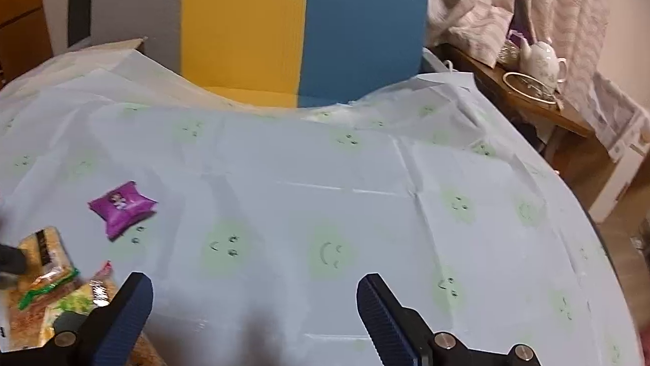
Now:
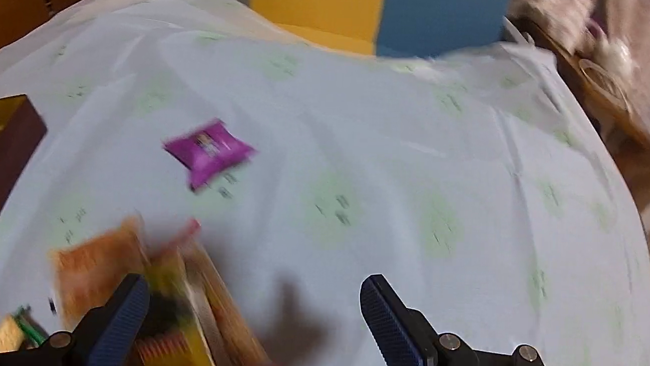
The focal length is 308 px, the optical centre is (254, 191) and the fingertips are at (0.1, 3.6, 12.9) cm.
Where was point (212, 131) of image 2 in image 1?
[125, 191]
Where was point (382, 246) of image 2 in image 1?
[268, 273]
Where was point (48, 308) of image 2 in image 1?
[0, 335]
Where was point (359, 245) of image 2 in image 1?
[246, 274]
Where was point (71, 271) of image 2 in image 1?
[17, 305]
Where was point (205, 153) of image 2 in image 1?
[118, 209]
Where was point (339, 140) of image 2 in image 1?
[235, 189]
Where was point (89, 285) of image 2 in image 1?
[30, 314]
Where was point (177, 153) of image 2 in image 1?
[98, 211]
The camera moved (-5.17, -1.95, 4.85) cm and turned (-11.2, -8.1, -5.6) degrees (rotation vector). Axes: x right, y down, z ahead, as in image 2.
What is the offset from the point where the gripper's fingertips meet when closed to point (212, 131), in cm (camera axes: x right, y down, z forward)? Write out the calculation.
Same point in image 1: (125, 191)
Lens distortion: too large to triangulate
Depth ≈ 24.8 cm
Right of the camera = (x - centre x) × depth / focal length = (212 - 254) × 24.8 / 308 = -3.4 cm
Down from the camera = (y - centre y) × depth / focal length = (131 - 191) × 24.8 / 308 = -4.8 cm
From the fingertips = (right, down, depth) - fingertips = (-3.4, -4.8, 24.8) - (0.1, 3.6, 12.9) = (-3.5, -8.4, 11.9) cm
Between the fingers? no
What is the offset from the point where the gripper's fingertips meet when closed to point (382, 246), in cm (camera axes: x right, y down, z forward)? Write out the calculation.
Same point in image 1: (268, 273)
Lens distortion: too large to triangulate
Depth ≈ 21.4 cm
Right of the camera ≈ 9.6 cm
Down from the camera ≈ 4.1 cm
From the fingertips = (right, down, depth) - fingertips = (9.6, 4.1, 21.4) - (0.1, 3.6, 12.9) = (9.5, 0.5, 8.5) cm
Between the fingers? no
